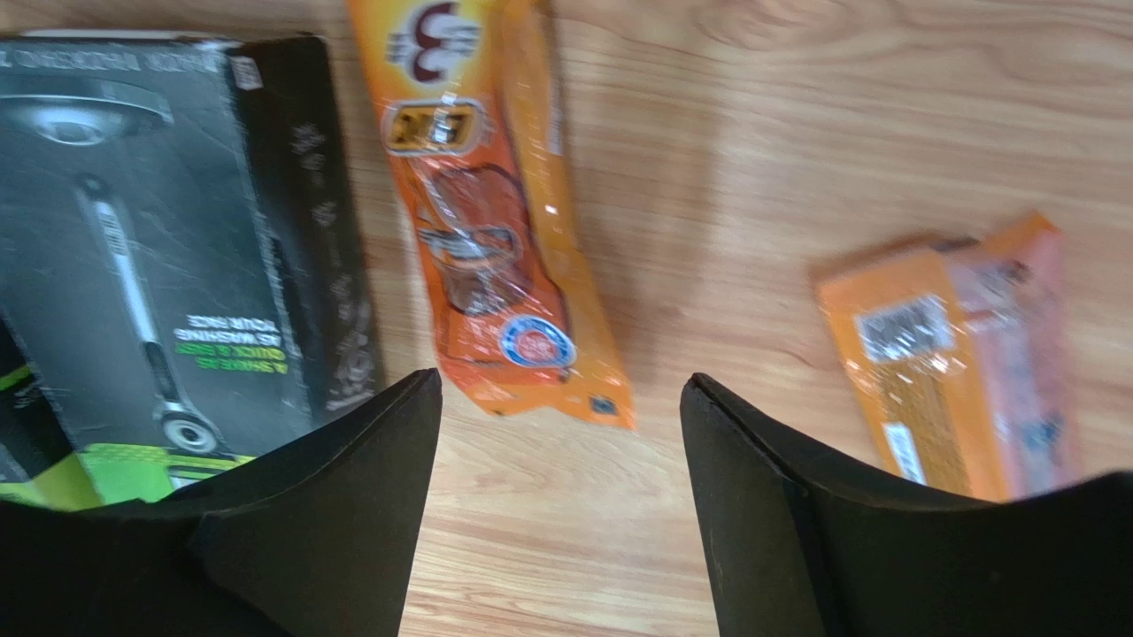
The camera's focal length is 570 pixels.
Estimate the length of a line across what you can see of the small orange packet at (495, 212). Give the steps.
Physical size ≈ 5.1 cm
Edges: (415, 230), (571, 196)
Apparent size = √((571 − 415)² + (230 − 196)²) = 160 px
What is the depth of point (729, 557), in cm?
10.5
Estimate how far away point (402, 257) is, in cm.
21.5
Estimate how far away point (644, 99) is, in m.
0.180
